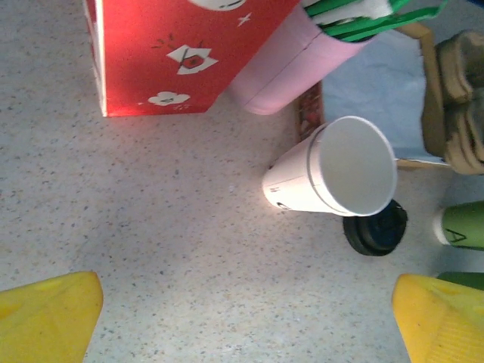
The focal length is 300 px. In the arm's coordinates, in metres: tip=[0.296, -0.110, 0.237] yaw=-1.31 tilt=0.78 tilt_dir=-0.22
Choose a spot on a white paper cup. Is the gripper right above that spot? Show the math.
White paper cup: pixel (340, 172)
Where the gripper would land: (153, 255)
Error right in the image ≈ 0.132 m
Error up in the image ≈ 0.072 m
Image right, in the arm's axes = (cos(yaw), sin(yaw)) = (cos(-1.31), sin(-1.31)) = (0.258, -0.966)
Image up, in the arm's axes = (-sin(yaw), cos(yaw)) = (0.966, 0.258)
Move = error right · image right + error up · image up = 0.132 · (0.258, -0.966) + 0.072 · (0.966, 0.258) = (0.104, -0.109) m
New position = tip + move = (0.296, -0.110) + (0.104, -0.109) = (0.400, -0.219) m
Distance to move = √(0.104² + (-0.109)²) = 0.151 m
Lined up (within 0.02 m)? 0.151 ≥ 0.02, so no
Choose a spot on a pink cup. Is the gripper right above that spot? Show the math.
Pink cup: pixel (298, 54)
Where the gripper would land: (153, 255)
Error right in the image ≈ 0.092 m
Error up in the image ≈ 0.170 m
Image right, in the arm's axes = (cos(yaw), sin(yaw)) = (cos(-1.31), sin(-1.31)) = (0.258, -0.966)
Image up, in the arm's axes = (-sin(yaw), cos(yaw)) = (0.966, 0.258)
Move = error right · image right + error up · image up = 0.092 · (0.258, -0.966) + 0.170 · (0.966, 0.258) = (0.188, -0.045) m
New position = tip + move = (0.296, -0.110) + (0.188, -0.045) = (0.484, -0.155) m
Distance to move = √(0.188² + (-0.045)²) = 0.193 m
Lined up (within 0.02 m)? 0.193 ≥ 0.02, so no
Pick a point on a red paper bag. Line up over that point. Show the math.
Red paper bag: pixel (167, 56)
Where the gripper would land: (153, 255)
Error right in the image ≈ -0.016 m (as if seen from straight overhead; perspective puts the point's pixel right of the landing spot)
Error up in the image ≈ 0.138 m
Image right, in the arm's axes = (cos(yaw), sin(yaw)) = (cos(-1.31), sin(-1.31)) = (0.258, -0.966)
Image up, in the arm's axes = (-sin(yaw), cos(yaw)) = (0.966, 0.258)
Move = error right · image right + error up · image up = -0.016 · (0.258, -0.966) + 0.138 · (0.966, 0.258) = (0.129, 0.051) m
New position = tip + move = (0.296, -0.110) + (0.129, 0.051) = (0.425, -0.059) m
Distance to move = √(0.129² + 0.051²) = 0.139 m
Lined up already (within 0.02 m)? 0.139 ≥ 0.02, so no
